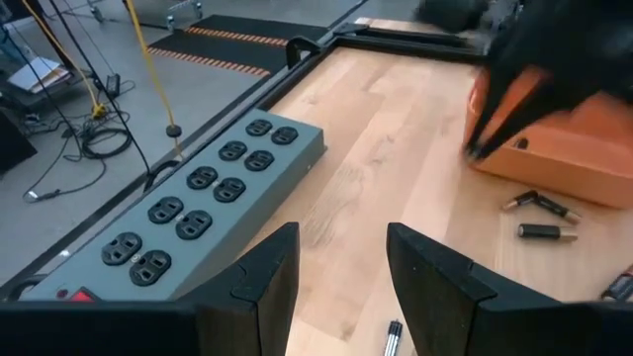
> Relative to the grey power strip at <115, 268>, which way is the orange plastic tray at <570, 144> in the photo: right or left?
Right
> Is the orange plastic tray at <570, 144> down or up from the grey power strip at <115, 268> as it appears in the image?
Up
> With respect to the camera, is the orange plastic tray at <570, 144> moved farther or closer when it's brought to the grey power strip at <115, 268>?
Closer
